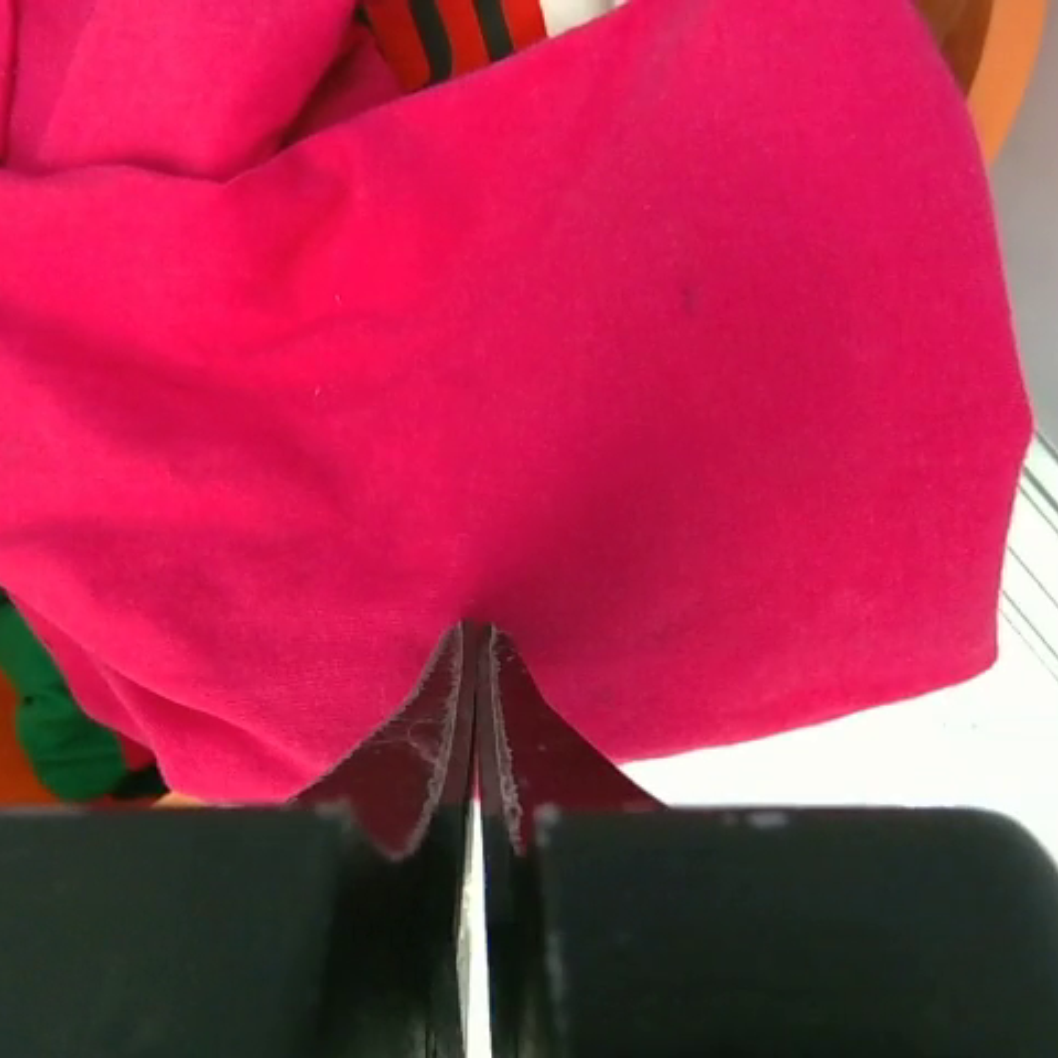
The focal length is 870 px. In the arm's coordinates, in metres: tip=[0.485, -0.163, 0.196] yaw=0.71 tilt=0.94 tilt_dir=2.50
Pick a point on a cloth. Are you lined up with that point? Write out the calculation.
Cloth: at (602, 347)
Spot straight below the gripper: (502, 642)
Gap right in the image ≈ 0.019 m
Gap up in the image ≈ 0.056 m
Image right, in the arm's axes = (cos(yaw), sin(yaw)) = (cos(0.71), sin(0.71)) = (0.758, 0.652)
Image up, in the arm's axes = (-sin(yaw), cos(yaw)) = (-0.652, 0.758)
Move = gap right · image right + gap up · image up = 0.019 · (0.758, 0.652) + 0.056 · (-0.652, 0.758) = (-0.022, 0.055) m
New position = tip + move = (0.485, -0.163) + (-0.022, 0.055) = (0.463, -0.108) m
Length of the move = √((-0.022)² + 0.055²) = 0.059 m
Lined up (within 0.02 m)? 0.059 ≥ 0.02, so no
